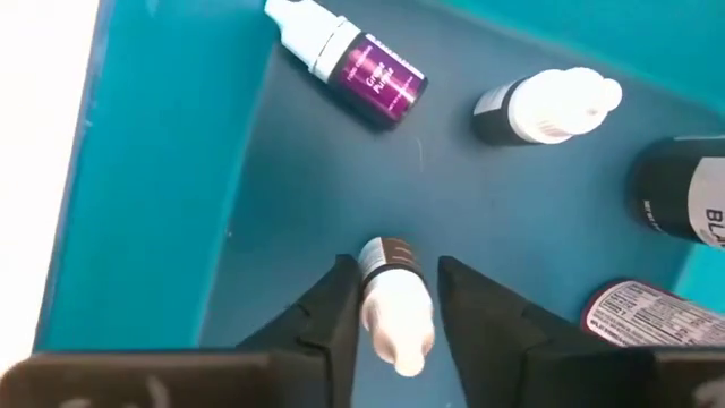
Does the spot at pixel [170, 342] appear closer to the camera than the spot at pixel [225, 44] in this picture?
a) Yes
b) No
b) No
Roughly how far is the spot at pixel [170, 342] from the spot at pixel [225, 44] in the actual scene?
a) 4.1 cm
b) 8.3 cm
b) 8.3 cm
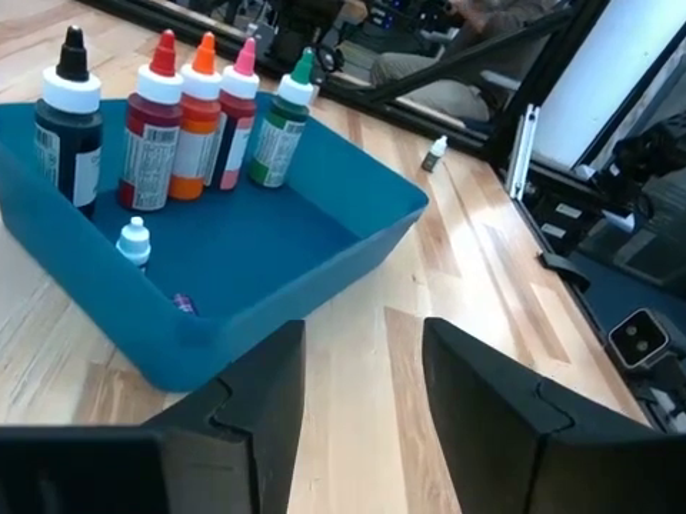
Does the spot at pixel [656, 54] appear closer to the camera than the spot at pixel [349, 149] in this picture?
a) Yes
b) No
b) No
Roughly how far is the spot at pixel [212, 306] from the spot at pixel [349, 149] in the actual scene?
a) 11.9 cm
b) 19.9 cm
b) 19.9 cm
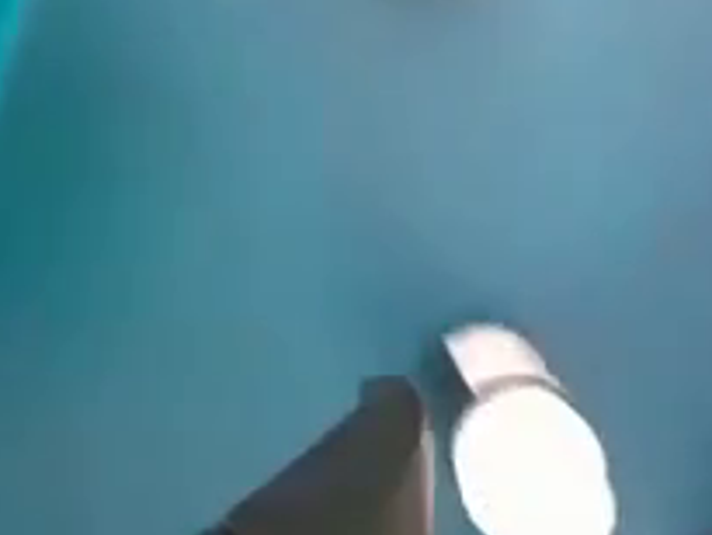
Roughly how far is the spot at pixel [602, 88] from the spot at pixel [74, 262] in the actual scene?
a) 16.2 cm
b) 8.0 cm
b) 8.0 cm
